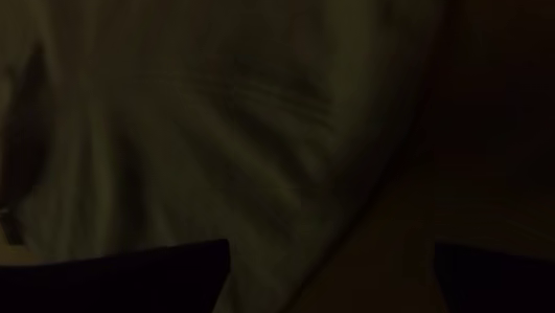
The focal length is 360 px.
camera-to-surface at 33,213 distance: 6.9 inches
distant one of the surface at 461,66, the surface at 411,261: the surface at 411,261
camera range to the surface at 540,244: 4.9 inches
spatial distance the surface at 144,168 to the surface at 540,244: 7.0 inches
Euclidean the surface at 33,213–the surface at 411,261: 8.0 inches
the surface at 144,168 depth (from camera): 5.8 inches
